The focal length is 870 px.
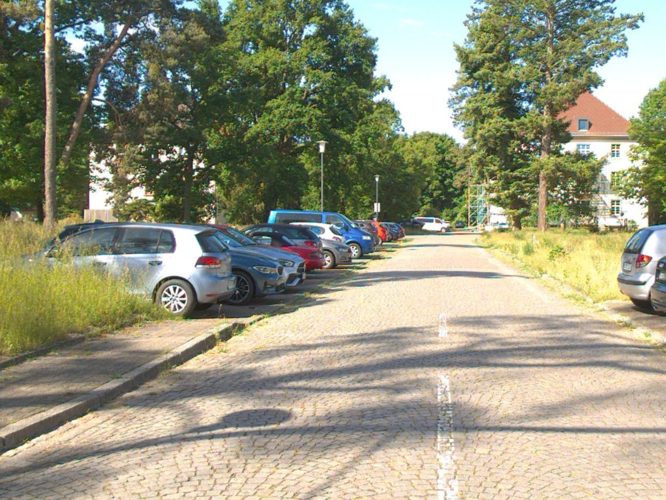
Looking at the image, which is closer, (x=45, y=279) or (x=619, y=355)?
(x=619, y=355)

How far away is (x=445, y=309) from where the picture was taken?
15.3 metres

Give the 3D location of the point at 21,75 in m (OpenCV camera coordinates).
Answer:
(-21.40, -11.47, 61.87)

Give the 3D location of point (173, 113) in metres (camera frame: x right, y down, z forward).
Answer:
(-11.46, -9.40, 63.68)

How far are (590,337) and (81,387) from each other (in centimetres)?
676

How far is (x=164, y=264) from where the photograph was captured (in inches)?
558

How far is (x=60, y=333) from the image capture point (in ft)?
34.7

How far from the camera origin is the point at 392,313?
49.2 ft

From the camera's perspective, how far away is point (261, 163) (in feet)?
263

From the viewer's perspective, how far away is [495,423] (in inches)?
260

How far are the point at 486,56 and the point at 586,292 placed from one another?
59.6 m

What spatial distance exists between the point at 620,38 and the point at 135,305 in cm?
6570

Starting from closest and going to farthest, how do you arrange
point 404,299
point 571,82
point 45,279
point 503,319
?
point 45,279 < point 503,319 < point 404,299 < point 571,82

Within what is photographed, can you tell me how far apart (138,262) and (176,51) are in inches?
1952

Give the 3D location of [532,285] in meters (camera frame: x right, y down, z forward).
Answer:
(5.00, 0.85, 21.48)

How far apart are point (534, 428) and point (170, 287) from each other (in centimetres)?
860

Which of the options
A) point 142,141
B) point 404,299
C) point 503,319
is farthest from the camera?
point 142,141

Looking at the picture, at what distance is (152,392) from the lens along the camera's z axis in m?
8.68

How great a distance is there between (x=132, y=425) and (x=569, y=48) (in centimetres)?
6991

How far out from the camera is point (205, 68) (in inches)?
2907

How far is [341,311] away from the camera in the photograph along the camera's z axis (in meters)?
15.5

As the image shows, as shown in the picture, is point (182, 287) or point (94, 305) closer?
point (94, 305)

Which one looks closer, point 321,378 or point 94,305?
point 321,378
